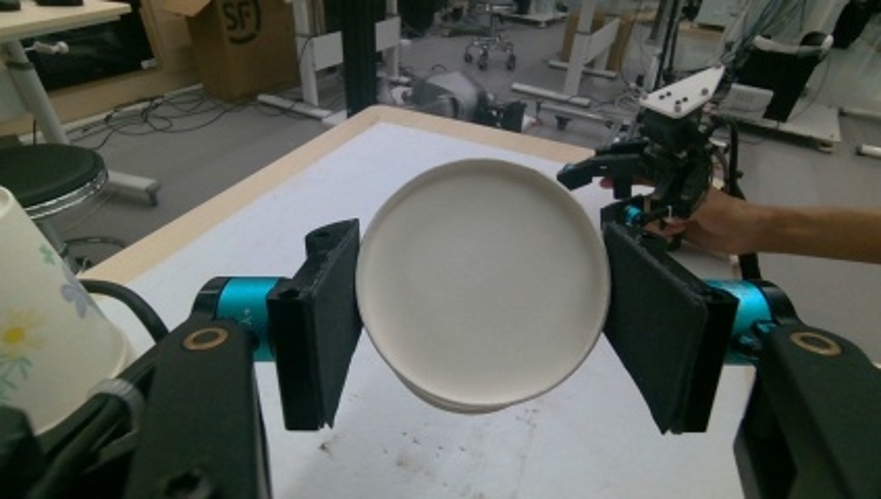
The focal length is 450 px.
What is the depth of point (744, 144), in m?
2.477
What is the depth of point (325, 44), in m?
2.134
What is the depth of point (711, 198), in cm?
42.6
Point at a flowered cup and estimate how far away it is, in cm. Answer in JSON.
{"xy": [36, 321], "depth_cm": 16.1}
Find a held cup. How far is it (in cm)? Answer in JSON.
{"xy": [483, 285], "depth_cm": 8.4}
